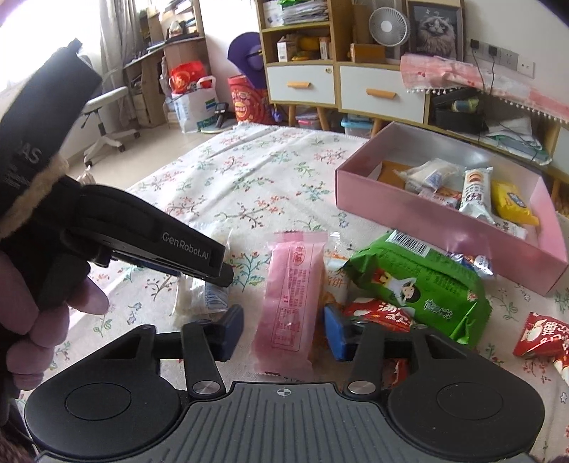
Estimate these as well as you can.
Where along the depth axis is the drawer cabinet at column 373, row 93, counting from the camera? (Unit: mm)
888 millimeters
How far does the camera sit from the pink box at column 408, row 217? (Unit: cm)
22.7 centimeters
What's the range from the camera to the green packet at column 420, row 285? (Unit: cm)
15.1 centimeters
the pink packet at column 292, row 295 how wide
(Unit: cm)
2.9 centimeters
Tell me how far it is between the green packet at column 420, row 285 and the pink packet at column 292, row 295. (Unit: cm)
8.2 centimeters
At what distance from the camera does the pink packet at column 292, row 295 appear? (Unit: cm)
13.8 centimeters
